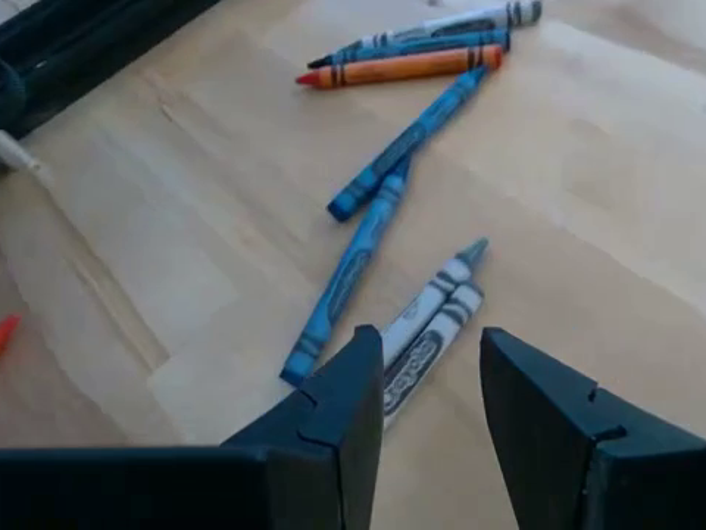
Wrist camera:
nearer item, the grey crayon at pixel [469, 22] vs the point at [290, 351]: the point at [290, 351]
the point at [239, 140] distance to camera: 22 cm
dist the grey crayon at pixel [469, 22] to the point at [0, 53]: 25 cm
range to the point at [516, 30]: 21 cm
